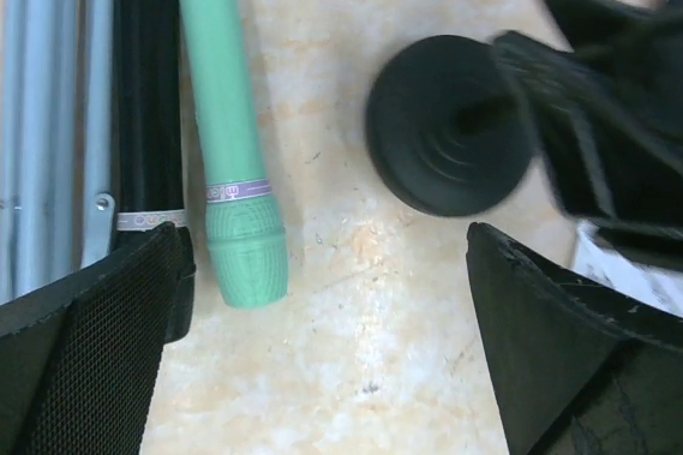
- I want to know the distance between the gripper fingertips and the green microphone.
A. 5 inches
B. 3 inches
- A
